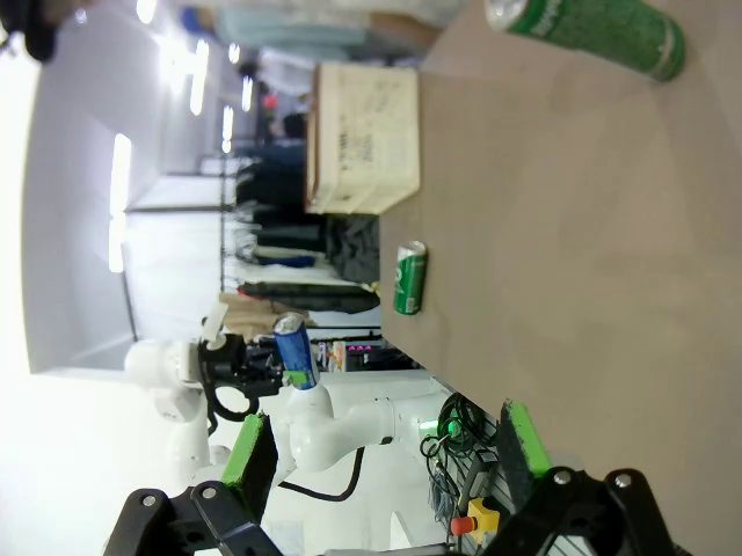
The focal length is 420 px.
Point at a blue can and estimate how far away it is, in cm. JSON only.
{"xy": [290, 330], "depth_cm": 64.4}
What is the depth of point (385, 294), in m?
1.135
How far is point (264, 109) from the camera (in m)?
3.457
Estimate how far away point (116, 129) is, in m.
2.408
